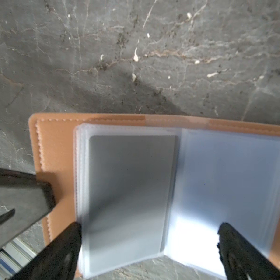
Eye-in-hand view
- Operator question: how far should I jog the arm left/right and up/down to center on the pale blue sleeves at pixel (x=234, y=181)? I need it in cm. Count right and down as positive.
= [5.2, -2.3]
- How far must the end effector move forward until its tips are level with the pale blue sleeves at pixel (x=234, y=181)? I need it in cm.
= 1.2
